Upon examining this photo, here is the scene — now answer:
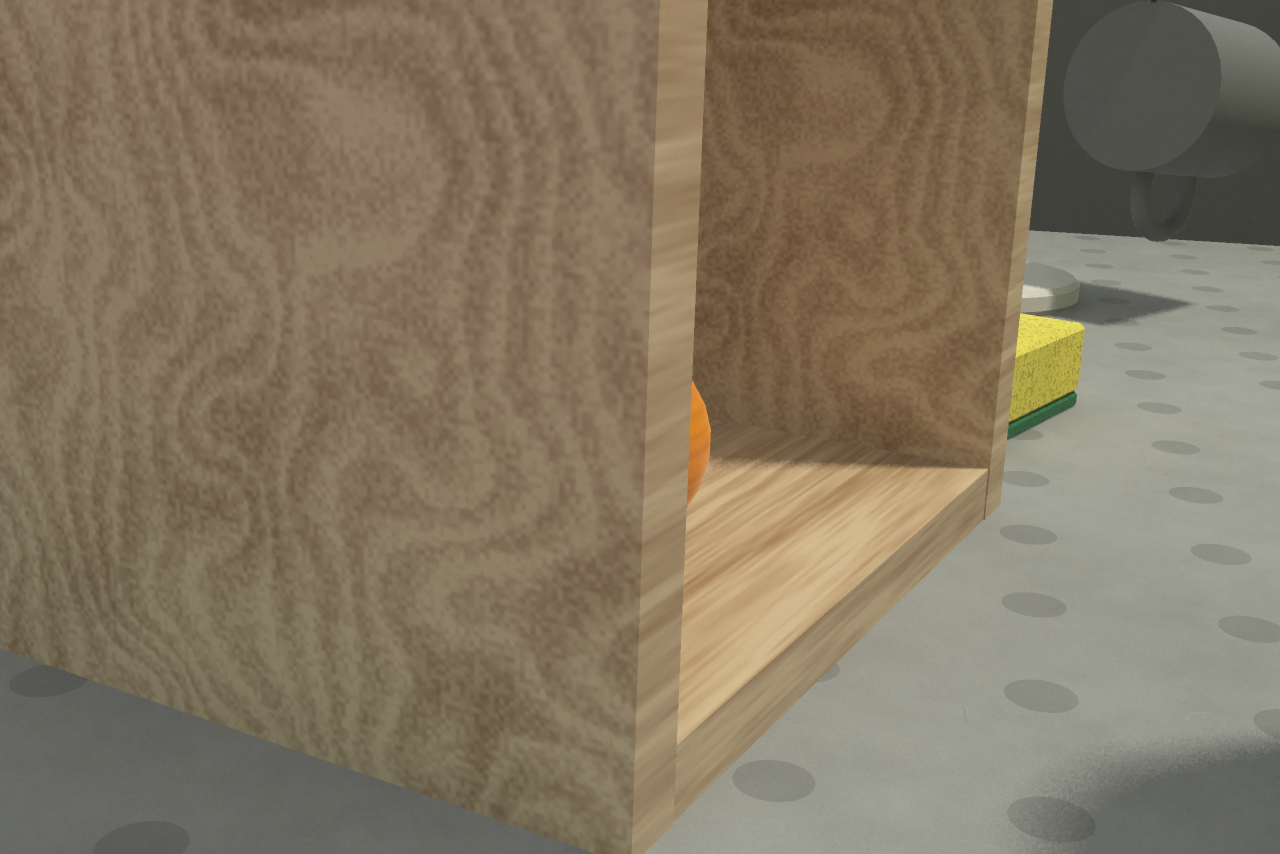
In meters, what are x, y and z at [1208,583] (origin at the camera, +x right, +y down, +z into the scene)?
(0.171, 0.047, 0.449)

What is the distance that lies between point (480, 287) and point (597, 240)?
1.09 inches

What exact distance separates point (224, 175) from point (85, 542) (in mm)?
104

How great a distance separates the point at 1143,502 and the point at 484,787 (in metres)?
0.298

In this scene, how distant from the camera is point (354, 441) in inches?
12.01

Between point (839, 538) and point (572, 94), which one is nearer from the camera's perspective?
point (572, 94)

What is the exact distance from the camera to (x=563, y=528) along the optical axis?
0.284 metres

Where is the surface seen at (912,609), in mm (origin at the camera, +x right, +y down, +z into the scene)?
(77, 52, 423)

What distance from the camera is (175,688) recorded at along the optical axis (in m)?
0.351

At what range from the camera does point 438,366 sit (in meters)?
0.290

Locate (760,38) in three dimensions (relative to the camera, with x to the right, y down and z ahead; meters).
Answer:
(0.040, -0.129, 0.495)

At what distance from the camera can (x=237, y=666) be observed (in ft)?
1.110

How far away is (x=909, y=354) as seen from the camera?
1.627ft

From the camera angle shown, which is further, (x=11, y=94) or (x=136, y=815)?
(x=11, y=94)

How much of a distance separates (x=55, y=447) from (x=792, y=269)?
0.832 feet

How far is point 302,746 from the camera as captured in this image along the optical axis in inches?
13.16

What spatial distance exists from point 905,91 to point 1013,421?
16.8 cm

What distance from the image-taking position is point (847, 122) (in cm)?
48.7

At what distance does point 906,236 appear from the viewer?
19.16 inches

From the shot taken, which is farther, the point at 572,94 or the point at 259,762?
the point at 259,762

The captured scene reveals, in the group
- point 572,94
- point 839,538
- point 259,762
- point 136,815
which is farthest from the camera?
point 839,538

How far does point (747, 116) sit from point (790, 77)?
0.066ft

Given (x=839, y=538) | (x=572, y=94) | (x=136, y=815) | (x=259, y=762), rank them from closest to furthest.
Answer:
(x=572, y=94) < (x=136, y=815) < (x=259, y=762) < (x=839, y=538)
